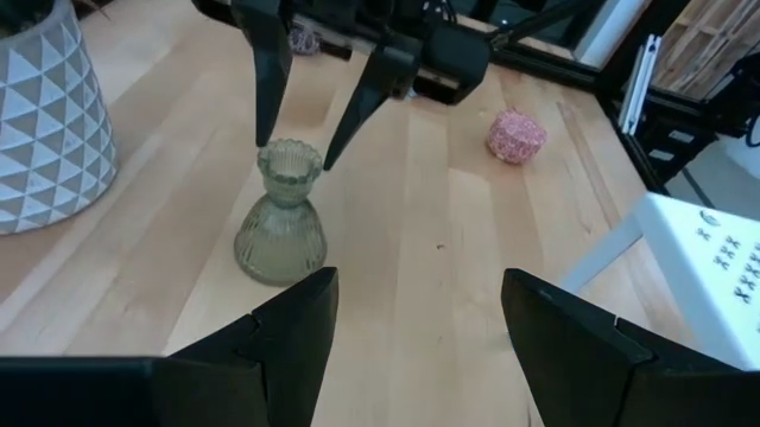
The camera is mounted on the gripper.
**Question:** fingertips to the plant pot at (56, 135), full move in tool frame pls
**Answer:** 20.9 cm left, 2.3 cm up and 13.6 cm forward.

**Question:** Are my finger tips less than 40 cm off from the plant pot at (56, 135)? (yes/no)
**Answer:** Yes.

